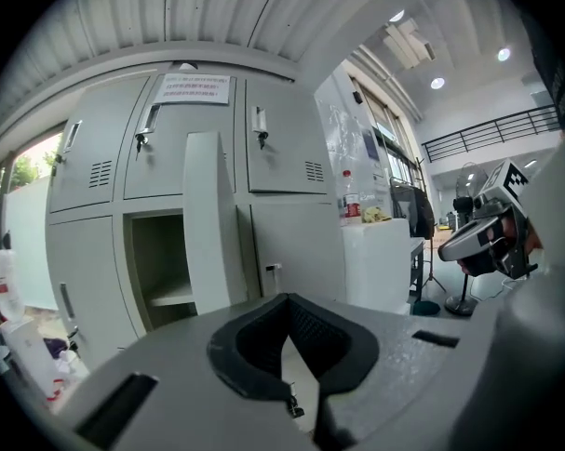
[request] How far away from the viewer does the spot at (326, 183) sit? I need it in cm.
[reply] Approx. 44.0 cm
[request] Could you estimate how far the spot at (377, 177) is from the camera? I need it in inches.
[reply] Approx. 55.2 in
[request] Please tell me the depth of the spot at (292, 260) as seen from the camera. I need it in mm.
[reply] Approx. 364 mm
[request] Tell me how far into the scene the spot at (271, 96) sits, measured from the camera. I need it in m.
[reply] Approx. 0.374 m
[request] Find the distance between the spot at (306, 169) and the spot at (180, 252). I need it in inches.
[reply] Approx. 19.7 in
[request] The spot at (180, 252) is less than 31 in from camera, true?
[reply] Yes
